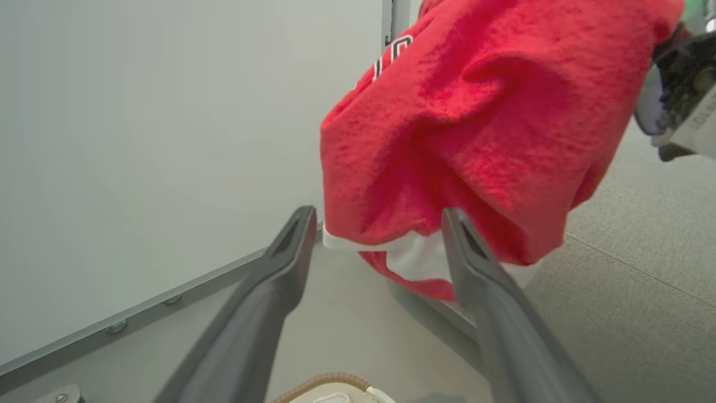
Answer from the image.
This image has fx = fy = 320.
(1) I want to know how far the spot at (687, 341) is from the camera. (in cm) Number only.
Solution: 30.2
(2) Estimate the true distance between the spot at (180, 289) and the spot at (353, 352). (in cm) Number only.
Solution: 37.5
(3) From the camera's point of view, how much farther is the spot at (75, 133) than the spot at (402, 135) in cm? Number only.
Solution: 32.2
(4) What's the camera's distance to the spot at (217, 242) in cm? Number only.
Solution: 66.0
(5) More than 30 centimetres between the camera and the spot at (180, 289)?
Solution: Yes
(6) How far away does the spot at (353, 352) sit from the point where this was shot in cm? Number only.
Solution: 60.5
